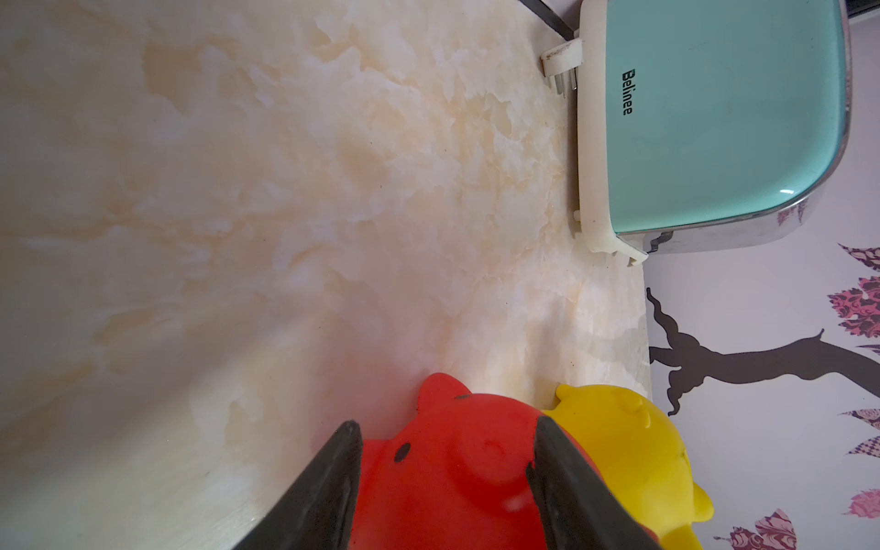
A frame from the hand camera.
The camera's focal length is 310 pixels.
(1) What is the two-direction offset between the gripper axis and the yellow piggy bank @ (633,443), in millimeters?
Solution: Right by 134 millimeters, down by 117 millimeters
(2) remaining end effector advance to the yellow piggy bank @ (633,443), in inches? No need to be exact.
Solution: 3 inches
